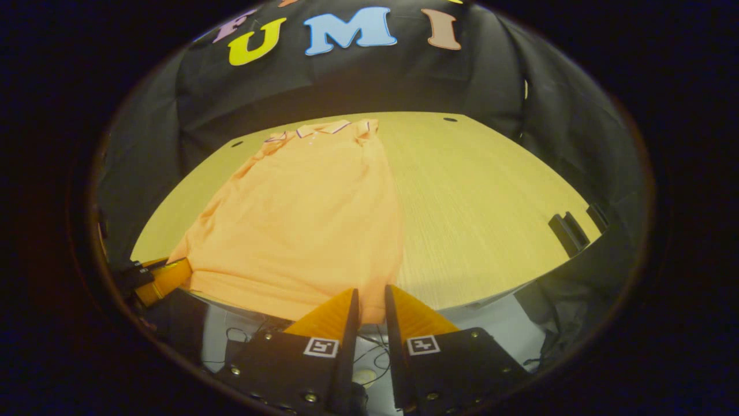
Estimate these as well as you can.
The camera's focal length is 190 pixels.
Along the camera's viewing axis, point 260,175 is 306 millimeters out.
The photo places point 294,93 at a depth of 536 millimeters.
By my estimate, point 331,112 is 633 millimeters from the camera.
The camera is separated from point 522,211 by 210 millimeters.
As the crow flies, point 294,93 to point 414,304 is 816 millimeters.
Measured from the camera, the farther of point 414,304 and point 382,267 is point 382,267.
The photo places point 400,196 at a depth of 246 millimeters.
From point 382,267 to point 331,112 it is 721 millimeters.
